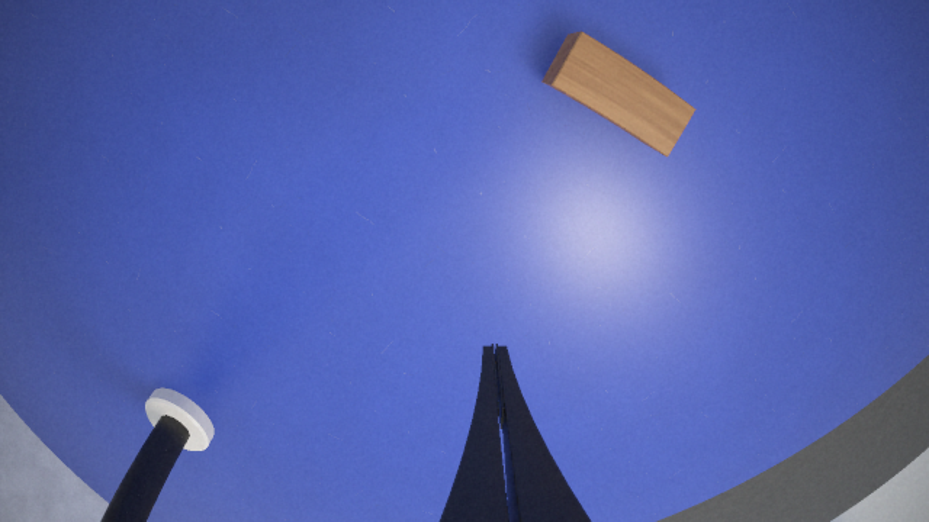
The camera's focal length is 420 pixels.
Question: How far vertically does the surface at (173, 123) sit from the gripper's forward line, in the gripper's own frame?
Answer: That's 2.9 inches up, gripper frame.

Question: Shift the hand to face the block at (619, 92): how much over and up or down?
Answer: Roughly 2.9 inches to the right and 3.3 inches up.

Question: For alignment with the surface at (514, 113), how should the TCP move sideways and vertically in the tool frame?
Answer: About 0.8 inches to the right and 2.5 inches up.

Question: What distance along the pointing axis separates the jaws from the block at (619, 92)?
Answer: Roughly 4.3 inches.

